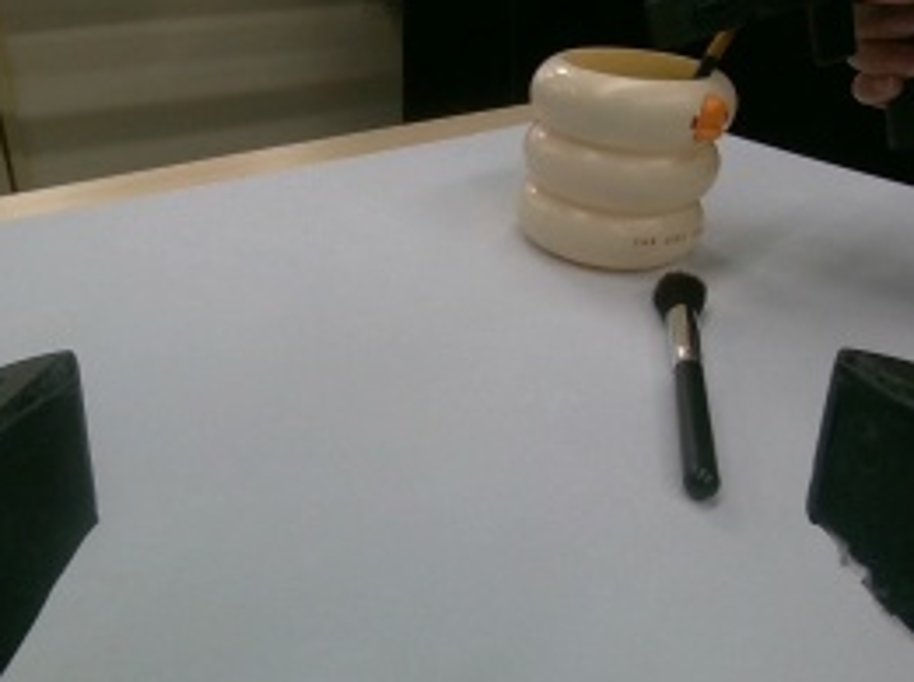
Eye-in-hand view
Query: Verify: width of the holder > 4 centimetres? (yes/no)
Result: Yes
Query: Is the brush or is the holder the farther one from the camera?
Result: The holder
